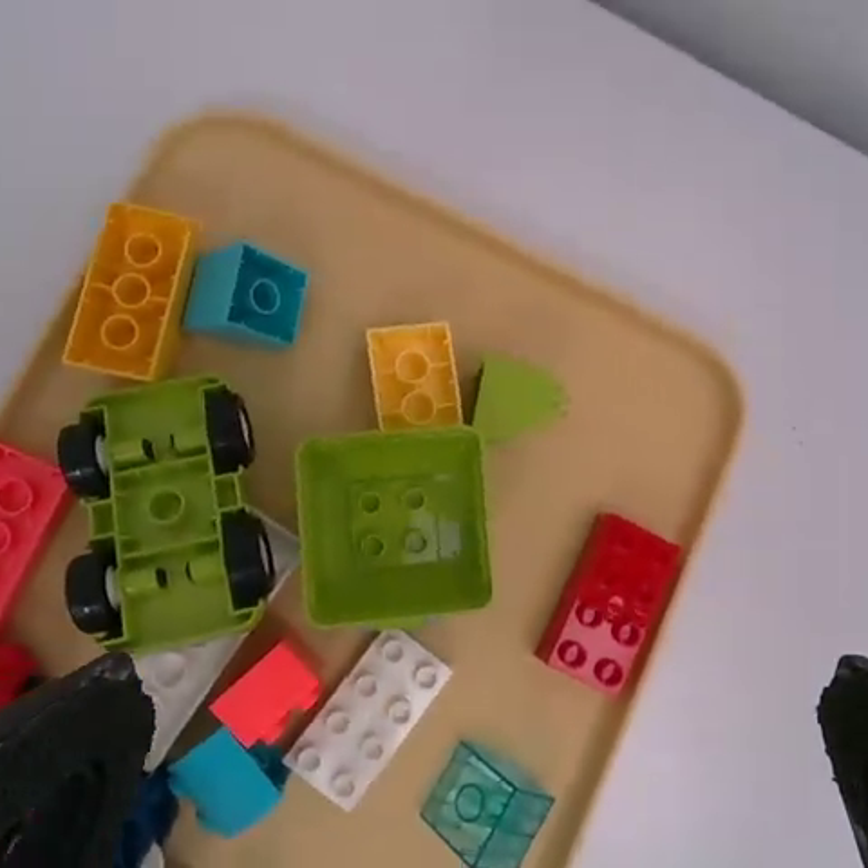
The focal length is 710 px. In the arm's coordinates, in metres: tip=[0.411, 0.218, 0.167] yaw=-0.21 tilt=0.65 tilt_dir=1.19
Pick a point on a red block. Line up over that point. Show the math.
Red block: at (608, 604)
Spot straight below the gripper: (424, 622)
Offset right in the image ≈ 0.073 m
Offset up in the image ≈ 0.004 m
Image right, in the arm's axes = (cos(yaw), sin(yaw)) = (cos(-0.21), sin(-0.21)) = (0.978, -0.208)
Image up, in the arm's axes = (-sin(yaw), cos(yaw)) = (0.208, 0.978)
Move = offset right × image right + offset up × image up = 0.073 × (0.978, -0.208) + 0.004 × (0.208, 0.978) = (0.072, -0.011) m
Target = tip + move = (0.411, 0.218) + (0.072, -0.011) = (0.483, 0.207) m
Length of the move = √(0.072² + (-0.011)²) = 0.073 m
Lined up before the move (within 0.02 m)? 0.073 ≥ 0.02, so no
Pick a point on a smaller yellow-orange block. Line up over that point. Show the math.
Smaller yellow-orange block: at (416, 378)
Spot straight below the gripper: (424, 622)
Offset right in the image ≈ -0.003 m
Offset up in the image ≈ 0.090 m
Image right, in the arm's axes = (cos(yaw), sin(yaw)) = (cos(-0.21), sin(-0.21)) = (0.978, -0.208)
Image up, in the arm's axes = (-sin(yaw), cos(yaw)) = (0.208, 0.978)
Move = offset right × image right + offset up × image up = -0.003 × (0.978, -0.208) + 0.090 × (0.208, 0.978) = (0.016, 0.089) m
Target = tip + move = (0.411, 0.218) + (0.016, 0.089) = (0.427, 0.307) m
Length of the move = √(0.016² + 0.089²) = 0.090 m
Lined up before the move (within 0.02 m)? 0.090 ≥ 0.02, so no
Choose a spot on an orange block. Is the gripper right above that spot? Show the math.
Orange block: at (132, 290)
Spot straight below the gripper: (424, 622)
Offset right in the image ≈ -0.110 m
Offset up in the image ≈ 0.122 m
Image right, in the arm's axes = (cos(yaw), sin(yaw)) = (cos(-0.21), sin(-0.21)) = (0.978, -0.208)
Image up, in the arm's axes = (-sin(yaw), cos(yaw)) = (0.208, 0.978)
Move = offset right × image right + offset up × image up = -0.110 × (0.978, -0.208) + 0.122 × (0.208, 0.978) = (-0.082, 0.142) m
Target = tip + move = (0.411, 0.218) + (-0.082, 0.142) = (0.329, 0.360) m
Length of the move = √((-0.082)² + 0.142²) = 0.164 m
Lined up (within 0.02 m)? 0.164 ≥ 0.02, so no
